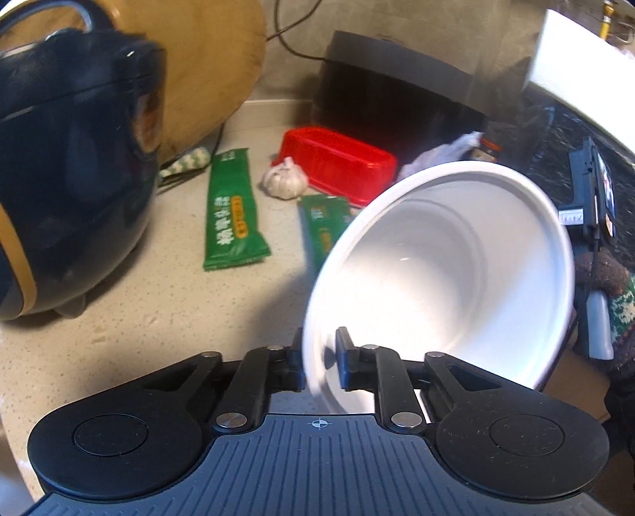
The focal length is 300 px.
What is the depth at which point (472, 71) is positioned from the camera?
20.39 inches

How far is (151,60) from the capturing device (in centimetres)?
11.9

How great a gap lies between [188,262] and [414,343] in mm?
191

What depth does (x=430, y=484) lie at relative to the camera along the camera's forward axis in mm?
39

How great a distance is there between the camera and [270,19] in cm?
40.6

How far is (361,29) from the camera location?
590 millimetres

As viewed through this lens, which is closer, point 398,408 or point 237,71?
point 398,408

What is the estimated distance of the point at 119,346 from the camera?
0.16 meters

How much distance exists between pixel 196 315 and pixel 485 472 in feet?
0.66

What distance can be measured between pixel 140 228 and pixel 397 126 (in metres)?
0.39

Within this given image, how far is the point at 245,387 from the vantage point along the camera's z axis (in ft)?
0.23

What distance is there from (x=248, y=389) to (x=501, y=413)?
0.212 feet

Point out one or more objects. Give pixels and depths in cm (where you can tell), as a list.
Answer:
- red box (337, 159): 35.6 cm
- dark rice cooker (72, 159)
- round wooden board (210, 68): 29.3 cm
- garlic bulb (284, 183): 33.0 cm
- white paper bowl (457, 278): 15.9 cm

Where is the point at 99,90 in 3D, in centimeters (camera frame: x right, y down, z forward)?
(-10.8, -8.6, 9.5)

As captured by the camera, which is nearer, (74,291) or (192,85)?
(74,291)

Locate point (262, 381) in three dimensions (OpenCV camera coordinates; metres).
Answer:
(-0.016, 0.033, 0.076)

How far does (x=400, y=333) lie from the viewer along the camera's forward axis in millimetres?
167

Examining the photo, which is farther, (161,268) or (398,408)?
(161,268)
